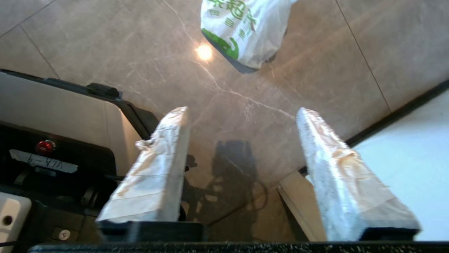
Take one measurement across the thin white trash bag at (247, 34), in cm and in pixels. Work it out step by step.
Actual size ~ 21.8 cm
Edges: (205, 34), (284, 34)
Size in the image = 284 - 205 = 79 px
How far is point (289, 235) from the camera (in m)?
0.80
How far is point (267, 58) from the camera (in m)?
0.65
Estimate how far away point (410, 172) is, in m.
0.50
